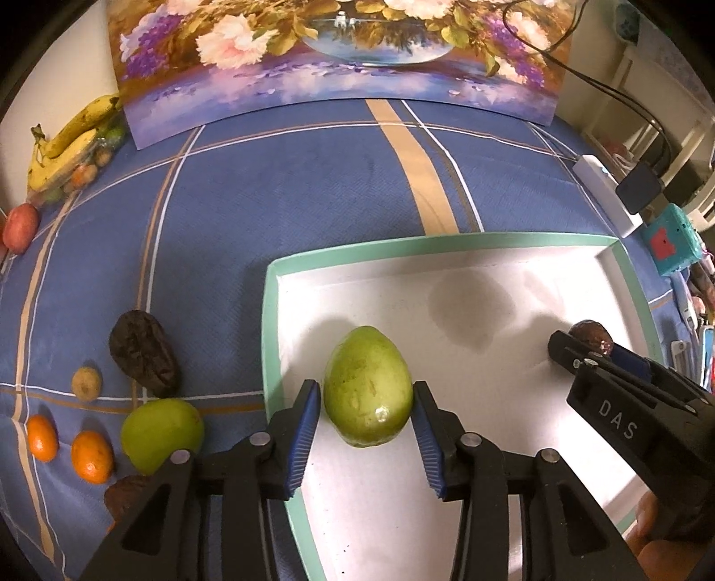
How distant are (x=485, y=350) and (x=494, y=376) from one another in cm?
1.7

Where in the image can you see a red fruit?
[20, 226]

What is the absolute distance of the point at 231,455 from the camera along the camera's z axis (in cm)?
6.5

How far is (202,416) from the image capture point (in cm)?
12.6

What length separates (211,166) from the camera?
19.1 cm

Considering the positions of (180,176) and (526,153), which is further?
(526,153)

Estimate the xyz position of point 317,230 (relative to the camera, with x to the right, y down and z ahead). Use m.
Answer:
(-0.028, -0.054, 0.168)

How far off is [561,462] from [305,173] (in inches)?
8.87

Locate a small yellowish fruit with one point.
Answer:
[86, 382]

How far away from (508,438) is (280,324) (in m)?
0.144

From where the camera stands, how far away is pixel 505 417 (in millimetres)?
135

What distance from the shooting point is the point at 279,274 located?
13.3 centimetres

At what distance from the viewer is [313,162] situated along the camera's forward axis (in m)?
0.192

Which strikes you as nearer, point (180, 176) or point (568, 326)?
point (568, 326)

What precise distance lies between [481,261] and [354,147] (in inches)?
5.58

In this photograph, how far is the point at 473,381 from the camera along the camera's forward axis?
14.2 cm

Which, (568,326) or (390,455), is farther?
(568,326)

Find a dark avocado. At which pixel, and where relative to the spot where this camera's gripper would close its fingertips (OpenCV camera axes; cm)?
(144,355), offset (-11.8, -1.2, -1.7)

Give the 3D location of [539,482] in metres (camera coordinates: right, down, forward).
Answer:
(0.049, 0.046, 0.053)

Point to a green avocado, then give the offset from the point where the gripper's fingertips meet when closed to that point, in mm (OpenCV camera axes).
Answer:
(368, 387), offset (3, -8, -31)

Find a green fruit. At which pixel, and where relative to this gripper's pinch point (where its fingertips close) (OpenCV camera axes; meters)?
(161,434), offset (-0.092, 0.021, -0.038)

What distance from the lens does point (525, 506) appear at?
2.17 inches
